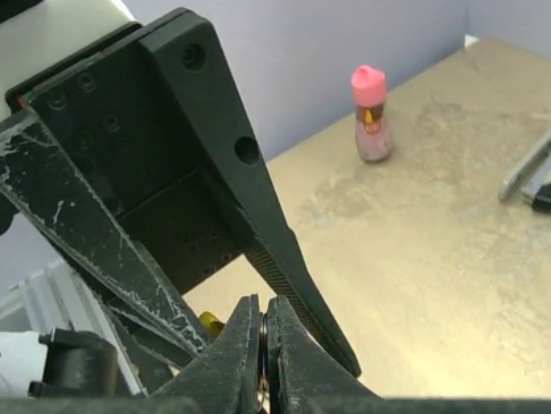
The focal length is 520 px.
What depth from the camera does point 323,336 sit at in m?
0.166

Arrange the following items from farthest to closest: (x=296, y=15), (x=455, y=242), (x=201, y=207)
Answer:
1. (x=296, y=15)
2. (x=455, y=242)
3. (x=201, y=207)

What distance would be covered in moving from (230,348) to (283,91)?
2.308 feet

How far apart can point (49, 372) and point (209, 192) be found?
300 mm

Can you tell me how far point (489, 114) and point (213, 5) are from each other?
409mm

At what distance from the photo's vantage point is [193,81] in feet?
0.522

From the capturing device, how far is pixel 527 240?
585mm

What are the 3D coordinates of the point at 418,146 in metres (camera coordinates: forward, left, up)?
(0.738, -0.199, 0.084)

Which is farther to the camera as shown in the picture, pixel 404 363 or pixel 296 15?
pixel 296 15

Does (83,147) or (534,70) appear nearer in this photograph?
(83,147)

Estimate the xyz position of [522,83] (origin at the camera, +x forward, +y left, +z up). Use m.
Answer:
(0.785, -0.365, 0.180)

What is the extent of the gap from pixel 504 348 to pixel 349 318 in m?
0.158

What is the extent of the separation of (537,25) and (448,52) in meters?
0.153

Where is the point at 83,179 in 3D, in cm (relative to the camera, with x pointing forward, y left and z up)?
(15.3, 5.7, 0.8)

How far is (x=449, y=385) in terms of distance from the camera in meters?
0.484

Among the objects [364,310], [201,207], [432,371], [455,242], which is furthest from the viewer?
[455,242]

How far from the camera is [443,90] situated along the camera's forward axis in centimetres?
81.7

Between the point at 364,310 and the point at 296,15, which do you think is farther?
the point at 296,15

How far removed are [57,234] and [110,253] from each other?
16 mm

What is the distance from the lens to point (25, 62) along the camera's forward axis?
0.152 meters

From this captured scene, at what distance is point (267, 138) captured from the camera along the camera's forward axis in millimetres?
802

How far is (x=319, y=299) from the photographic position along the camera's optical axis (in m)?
0.168

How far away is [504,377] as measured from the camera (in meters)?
0.478
